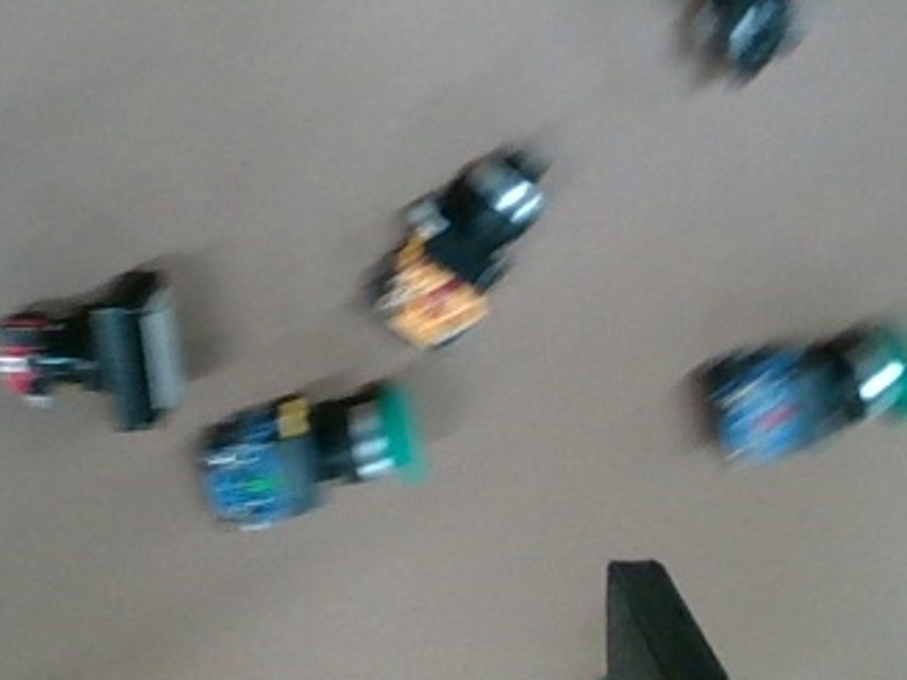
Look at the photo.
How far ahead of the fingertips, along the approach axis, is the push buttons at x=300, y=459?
22.6 centimetres
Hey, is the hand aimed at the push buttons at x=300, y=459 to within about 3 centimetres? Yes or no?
No
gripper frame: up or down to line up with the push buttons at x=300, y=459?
Down
